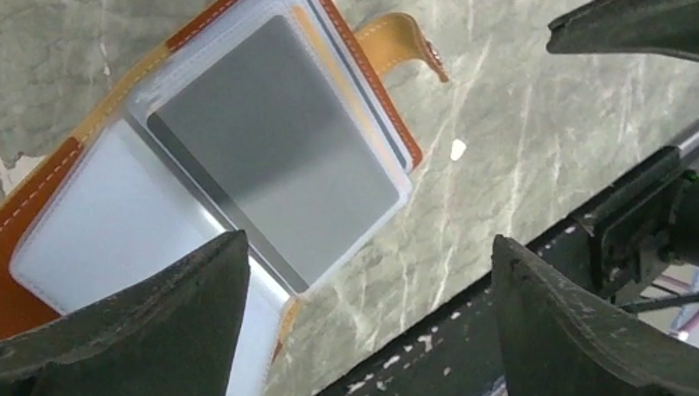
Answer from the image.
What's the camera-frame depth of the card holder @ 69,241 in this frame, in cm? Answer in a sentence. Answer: The card holder @ 69,241 has a depth from the camera of 15.2cm.
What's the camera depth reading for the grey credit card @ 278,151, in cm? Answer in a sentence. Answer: In camera coordinates, the grey credit card @ 278,151 has a depth of 20.1cm.
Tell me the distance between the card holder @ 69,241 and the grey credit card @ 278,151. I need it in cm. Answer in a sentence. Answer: As the crow flies, the card holder @ 69,241 to the grey credit card @ 278,151 is 7.1cm.
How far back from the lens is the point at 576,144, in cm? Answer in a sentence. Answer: The range from the camera to the point at 576,144 is 33.8cm.
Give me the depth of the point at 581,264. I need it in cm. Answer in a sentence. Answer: Relative to the camera, the point at 581,264 sits at a depth of 36.5cm.
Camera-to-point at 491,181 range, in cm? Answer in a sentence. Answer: The range from the camera to the point at 491,181 is 29.9cm.
